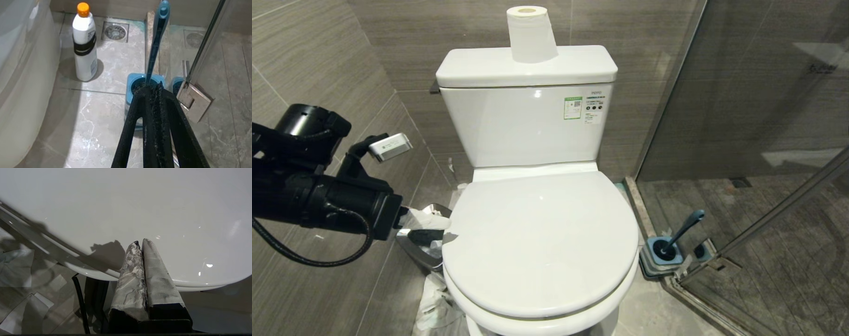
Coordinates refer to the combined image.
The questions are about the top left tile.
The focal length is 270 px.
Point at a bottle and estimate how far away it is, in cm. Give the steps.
Location: (84, 43)
Opposite edges: (73, 42), (96, 41)
Apparent size = √((96 − 73)² + (42 − 41)²) = 23 px
Physical size ≈ 6.8 cm
Depth = focal length × physical size ÷ apparent size = 270 × 6.8 ÷ 23 = 79.8 cm
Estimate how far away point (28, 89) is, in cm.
69.6
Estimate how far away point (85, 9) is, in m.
0.71
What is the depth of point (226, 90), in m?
0.47
